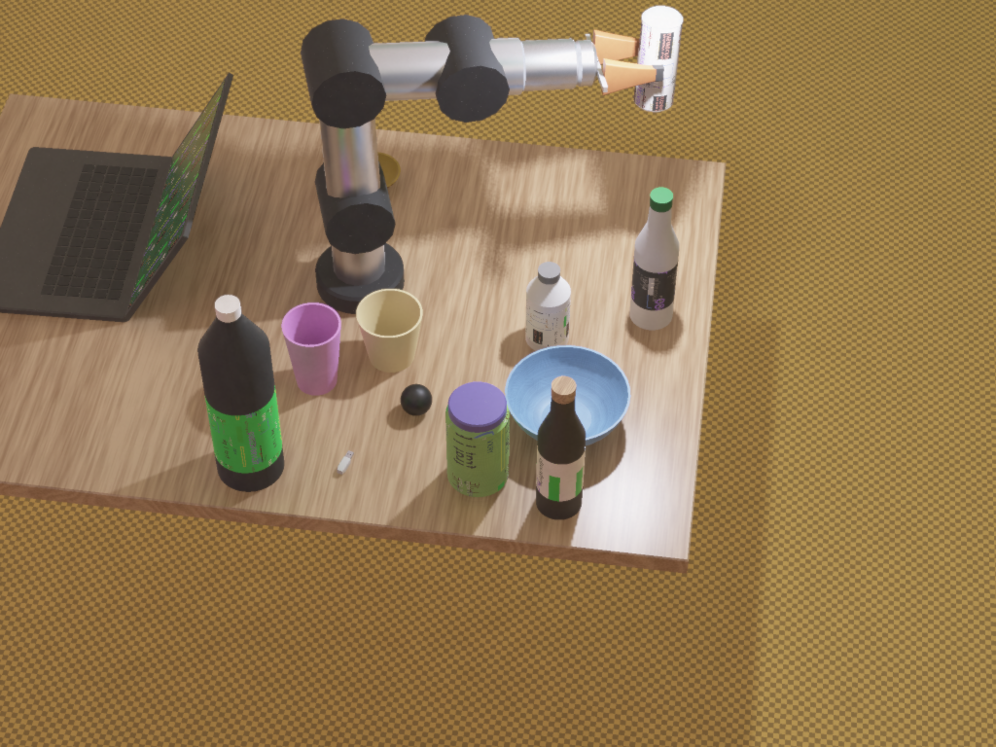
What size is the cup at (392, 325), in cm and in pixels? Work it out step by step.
Real size ≈ 11.1 cm
Edges: (382, 290), (406, 368)
Size in the image = √((406 − 382)² + (368 − 290)²) = 82 px
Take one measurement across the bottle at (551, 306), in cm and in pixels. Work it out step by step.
Real size ≈ 5.7 cm
Edges: (527, 305), (569, 307)
Size in the image = √((569 − 527)² + (307 − 305)²) = 42 px
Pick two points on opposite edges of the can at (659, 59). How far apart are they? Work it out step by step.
Real size ≈ 5.0 cm
Edges: (638, 57), (677, 61)
Size in the image = √((677 − 638)² + (61 − 57)²) = 39 px
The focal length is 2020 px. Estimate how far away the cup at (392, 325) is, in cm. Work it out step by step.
Depth = focal length × real size / size in the image = 2020 × 11.1 / 82 = 273.4 cm
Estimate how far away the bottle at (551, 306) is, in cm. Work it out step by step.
Depth = focal length × real size / size in the image = 2020 × 5.7 / 42 = 274.1 cm
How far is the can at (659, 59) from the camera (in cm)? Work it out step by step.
Depth = focal length × real size / size in the image = 2020 × 5.0 / 39 = 259.0 cm
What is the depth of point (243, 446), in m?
2.545
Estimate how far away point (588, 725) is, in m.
3.223
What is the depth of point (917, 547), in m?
3.452
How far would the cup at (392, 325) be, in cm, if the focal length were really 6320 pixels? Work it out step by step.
Depth = focal length × real size / size in the image = 6320 × 11.1 / 82 = 855.5 cm
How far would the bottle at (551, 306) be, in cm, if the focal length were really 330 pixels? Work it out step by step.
Depth = focal length × real size / size in the image = 330 × 5.7 / 42 = 44.8 cm
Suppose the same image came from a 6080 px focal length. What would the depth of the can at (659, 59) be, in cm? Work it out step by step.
Depth = focal length × real size / size in the image = 6080 × 5.0 / 39 = 779.5 cm
